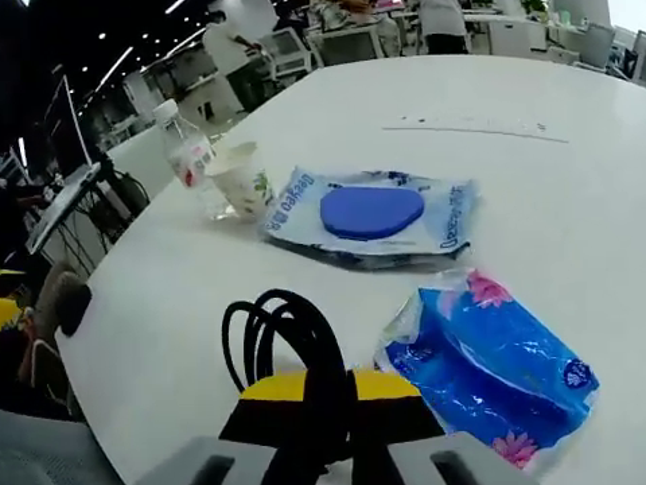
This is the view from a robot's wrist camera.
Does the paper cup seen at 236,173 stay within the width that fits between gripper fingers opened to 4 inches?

Yes.

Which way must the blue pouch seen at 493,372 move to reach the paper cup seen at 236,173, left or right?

left

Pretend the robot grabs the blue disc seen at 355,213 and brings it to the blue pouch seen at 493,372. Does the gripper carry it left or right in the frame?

right

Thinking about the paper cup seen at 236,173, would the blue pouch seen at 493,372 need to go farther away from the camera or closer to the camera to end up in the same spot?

farther

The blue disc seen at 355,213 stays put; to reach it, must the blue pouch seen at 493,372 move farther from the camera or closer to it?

farther

